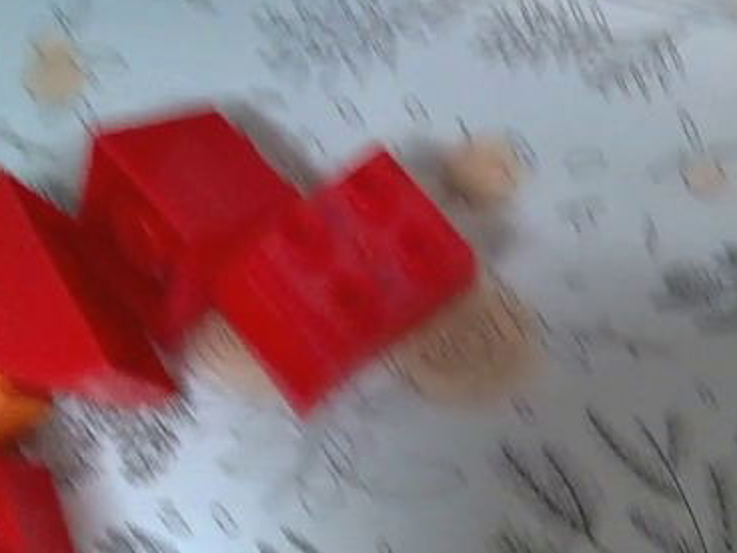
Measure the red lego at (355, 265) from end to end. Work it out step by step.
Physical span ~ 4.7 cm
Opposite edges: (249, 347), (433, 205)
Apparent span = sqrt((433 - 249)**2 + (347 - 205)**2) = 232 px
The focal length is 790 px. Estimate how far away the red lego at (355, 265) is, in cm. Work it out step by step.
Depth = focal length * physical span / apparent span = 790 * 4.7 / 232 = 16.0 cm
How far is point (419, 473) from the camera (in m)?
0.161
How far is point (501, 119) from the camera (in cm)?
17.6
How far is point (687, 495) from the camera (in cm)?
15.8
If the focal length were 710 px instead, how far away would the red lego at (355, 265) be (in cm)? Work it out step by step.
Depth = focal length * physical span / apparent span = 710 * 4.7 / 232 = 14.4 cm
